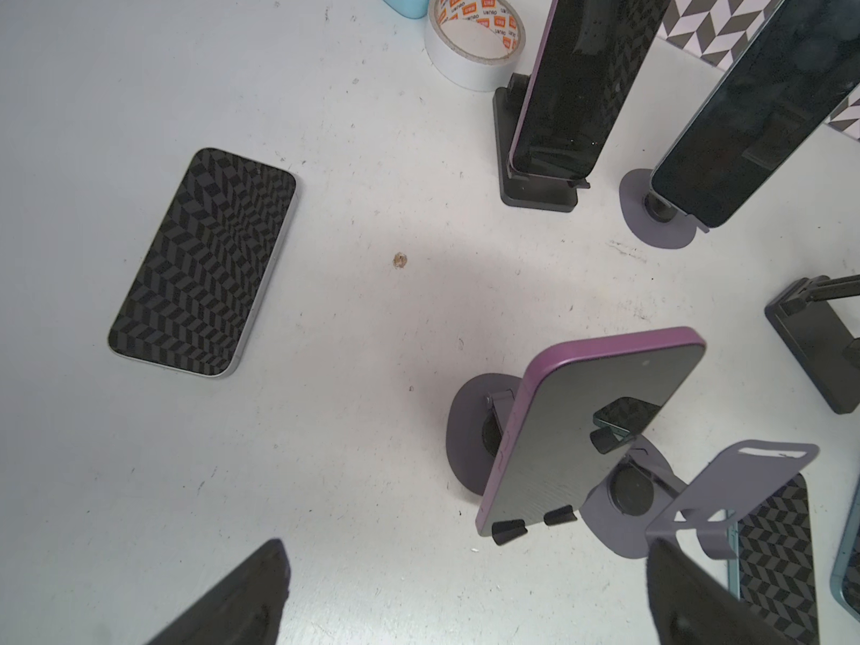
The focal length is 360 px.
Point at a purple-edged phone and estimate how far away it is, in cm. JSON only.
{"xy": [596, 386], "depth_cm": 12.8}
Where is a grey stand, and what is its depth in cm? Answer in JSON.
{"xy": [661, 227], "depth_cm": 35.1}
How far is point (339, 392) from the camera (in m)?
0.245
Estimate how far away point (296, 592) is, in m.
0.211
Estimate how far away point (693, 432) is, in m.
0.300
